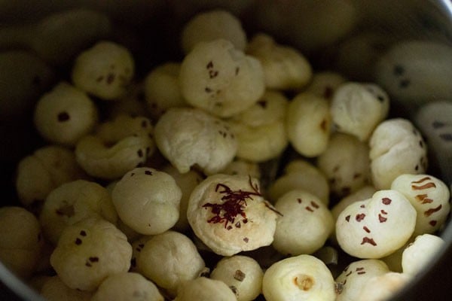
What's the grasp width for the round puffed snack at pixel <231, 214>?
A. 0.4 inches
B. 0.9 inches
B. 0.9 inches
How far back from the lens is the round puffed snack at pixel <231, 214>?
A. 17.0 inches
B. 4.9 inches
C. 2.6 inches
D. 9.1 inches
D. 9.1 inches
